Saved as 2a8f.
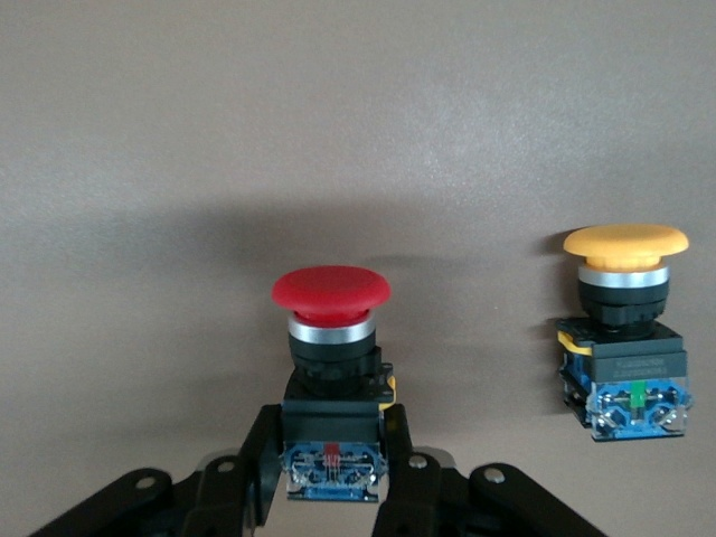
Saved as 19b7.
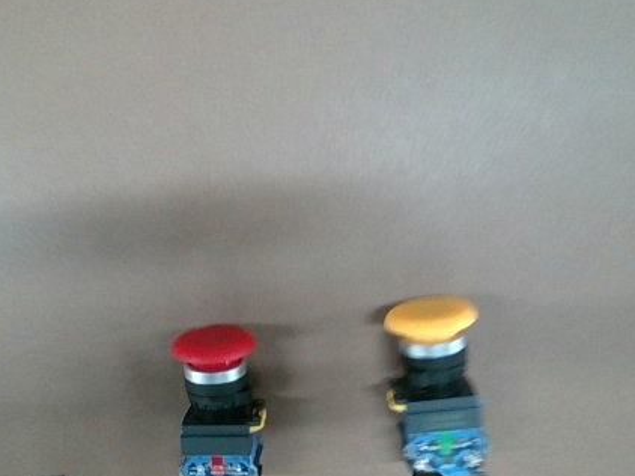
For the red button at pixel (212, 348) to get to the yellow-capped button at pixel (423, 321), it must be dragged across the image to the right.
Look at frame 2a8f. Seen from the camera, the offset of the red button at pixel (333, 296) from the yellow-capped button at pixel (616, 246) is 0.10 m left, 0.02 m down and 0.02 m back.
